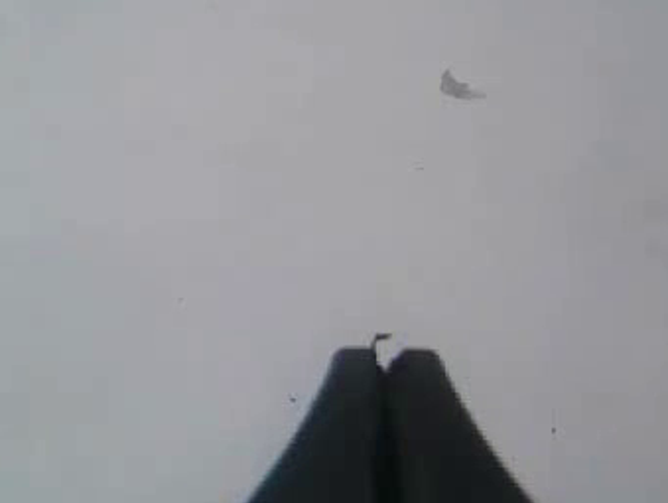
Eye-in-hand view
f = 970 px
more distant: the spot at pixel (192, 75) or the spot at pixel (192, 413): the spot at pixel (192, 75)
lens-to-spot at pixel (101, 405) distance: 32.5 centimetres
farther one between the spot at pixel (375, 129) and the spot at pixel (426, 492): the spot at pixel (375, 129)
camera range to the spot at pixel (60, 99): 47.1 centimetres
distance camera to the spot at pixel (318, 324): 36.3 centimetres
